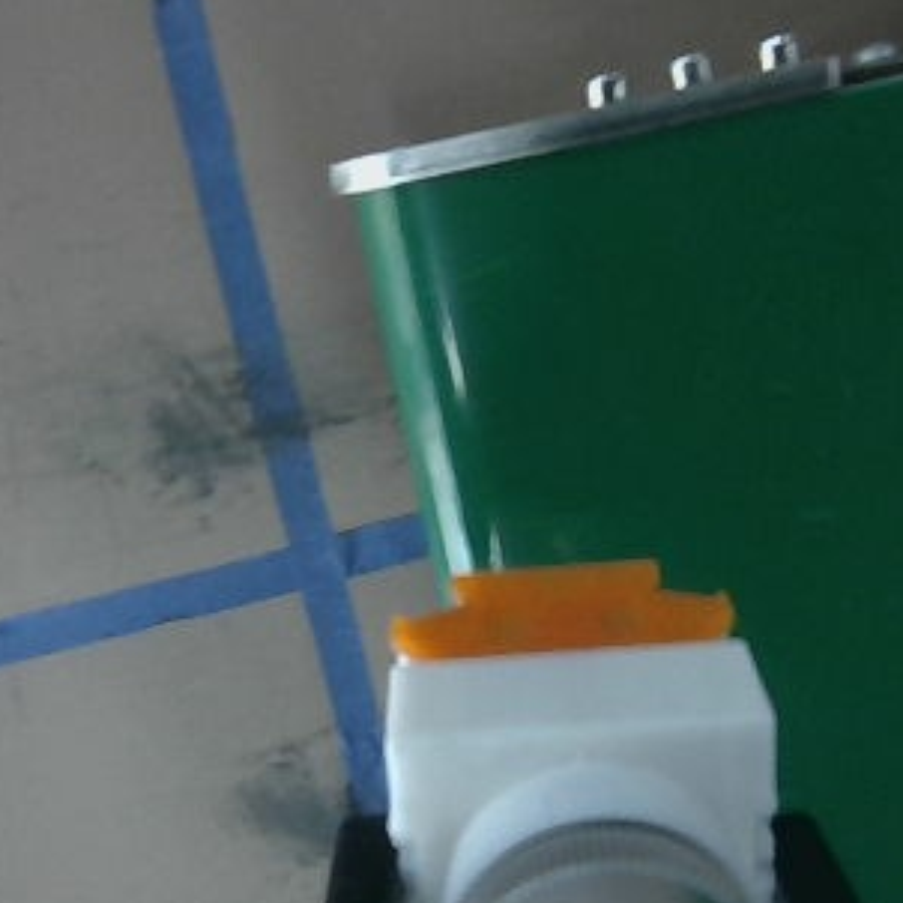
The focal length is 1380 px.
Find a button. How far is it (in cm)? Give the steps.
Pixel: (572, 793)
Opposite edges: (396, 867), (771, 833)
Span in the image = √((771 − 396)² + (867 − 833)²) = 377 px
Physical span ≈ 3.6 cm
Distance from the camera = focal length × physical span / span in the image = 1380 × 3.6 / 377 = 13.2 cm
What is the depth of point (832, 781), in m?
0.24
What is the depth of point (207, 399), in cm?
29.7
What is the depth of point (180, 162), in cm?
28.9
